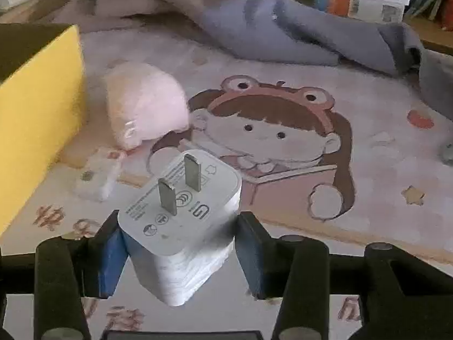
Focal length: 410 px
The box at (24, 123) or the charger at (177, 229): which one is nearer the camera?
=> charger
